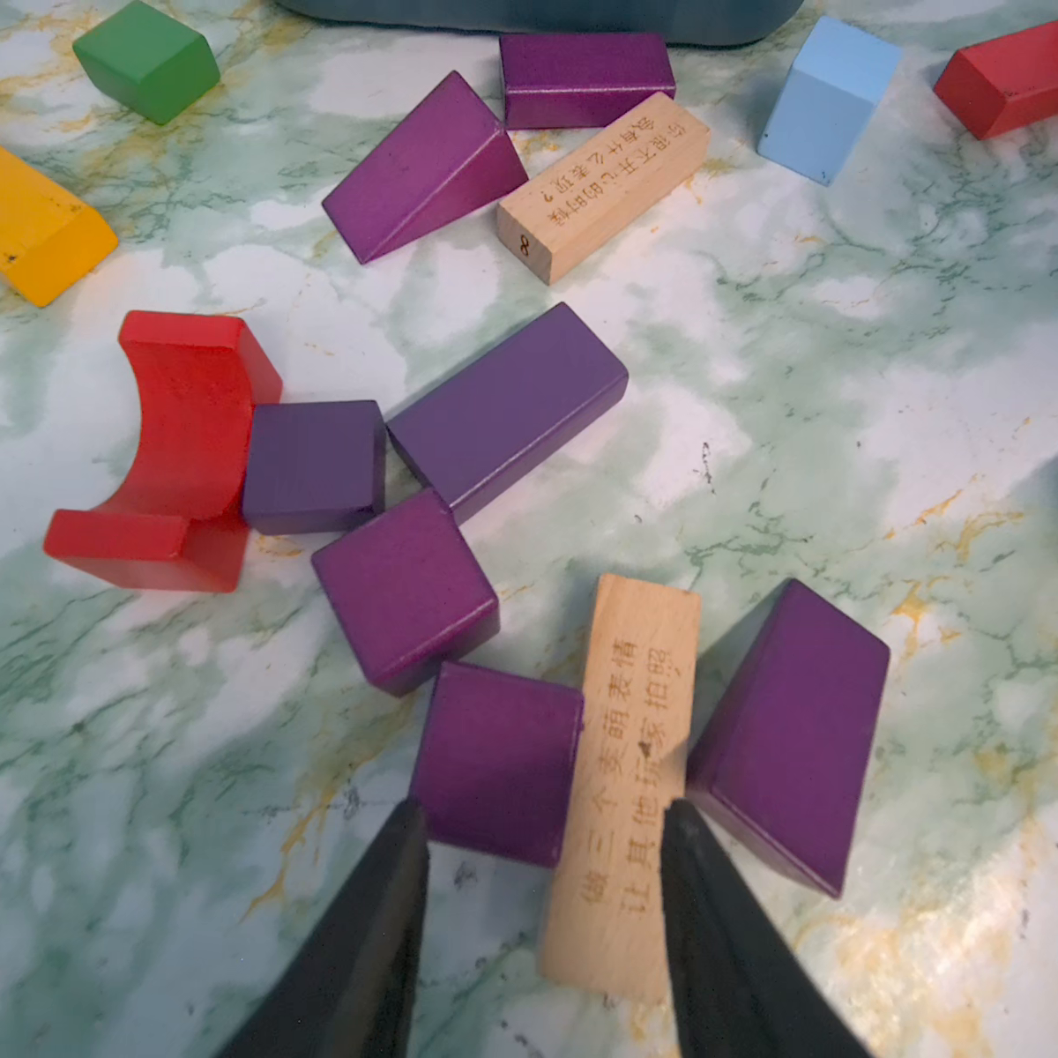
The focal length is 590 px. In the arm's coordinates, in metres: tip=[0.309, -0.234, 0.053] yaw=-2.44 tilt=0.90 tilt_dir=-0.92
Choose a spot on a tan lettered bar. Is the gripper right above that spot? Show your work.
Tan lettered bar: at (629, 779)
Where the gripper would land: (528, 825)
Offset right in the picture: about 0.022 m
Offset up in the picture: about 0.008 m
Picture right, in the arm's axes = (cos(yaw), sin(yaw)) = (cos(-2.44), sin(-2.44)) = (-0.764, -0.645)
Picture up, in the arm's axes = (-sin(yaw), cos(yaw)) = (0.645, -0.764)
Move = offset right * picture right + offset up * picture up = 0.022 * (-0.764, -0.645) + 0.008 * (0.645, -0.764) = (-0.012, -0.020) m
Goal = tip + move = (0.309, -0.234) + (-0.012, -0.020) = (0.297, -0.254) m
Length of the move = sqrt((-0.012)^2 + (-0.020)^2) = 0.023 m
Lined up (within 0.02 m)? 0.023 >= 0.02, so no
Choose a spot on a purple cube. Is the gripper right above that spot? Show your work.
Purple cube: at (495, 760)
Where the gripper would land: (528, 825)
Offset right in the picture: about -0.007 m
Offset up in the picture: about 0.011 m
Picture right, in the arm's axes = (cos(yaw), sin(yaw)) = (cos(-2.44), sin(-2.44)) = (-0.764, -0.645)
Picture up, in the arm's axes = (-sin(yaw), cos(yaw)) = (0.645, -0.764)
Move = offset right * picture right + offset up * picture up = -0.007 * (-0.764, -0.645) + 0.011 * (0.645, -0.764) = (0.012, -0.004) m
Goal = tip + move = (0.309, -0.234) + (0.012, -0.004) = (0.321, -0.238) m
Length of the move = sqrt(0.012^2 + (-0.004)^2) = 0.013 m
Lined up (within 0.02 m)? 0.013 < 0.02, so yes
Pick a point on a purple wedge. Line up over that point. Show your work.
Purple wedge: at (791, 733)
Where the gripper would land: (528, 825)
Offset right in the picture: about 0.057 m
Offset up in the picture: about 0.016 m
Picture right, in the arm's axes = (cos(yaw), sin(yaw)) = (cos(-2.44), sin(-2.44)) = (-0.764, -0.645)
Picture up, in the arm's axes = (-sin(yaw), cos(yaw)) = (0.645, -0.764)
Move = offset right * picture right + offset up * picture up = 0.057 * (-0.764, -0.645) + 0.016 * (0.645, -0.764) = (-0.033, -0.049) m
Goal = tip + move = (0.309, -0.234) + (-0.033, -0.049) = (0.276, -0.283) m
Length of the move = sqrt((-0.033)^2 + (-0.049)^2) = 0.059 m
Lined up before the move (within 0.02 m)? 0.059 >= 0.02, so no
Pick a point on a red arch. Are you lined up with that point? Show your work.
Red arch: at (183, 440)
Where the gripper would land: (528, 825)
Offset right in the picture: about -0.085 m
Offset up in the picture: about 0.080 m
Picture right, in the arm's axes = (cos(yaw), sin(yaw)) = (cos(-2.44), sin(-2.44)) = (-0.764, -0.645)
Picture up, in the arm's axes = (-sin(yaw), cos(yaw)) = (0.645, -0.764)
Move = offset right * picture right + offset up * picture up = -0.085 * (-0.764, -0.645) + 0.080 * (0.645, -0.764) = (0.117, -0.006) m
Goal = tip + move = (0.309, -0.234) + (0.117, -0.006) = (0.426, -0.240) m
Length of the move = sqrt(0.117^2 + (-0.006)^2) = 0.117 m
Lined up (within 0.02 m)? 0.117 >= 0.02, so no
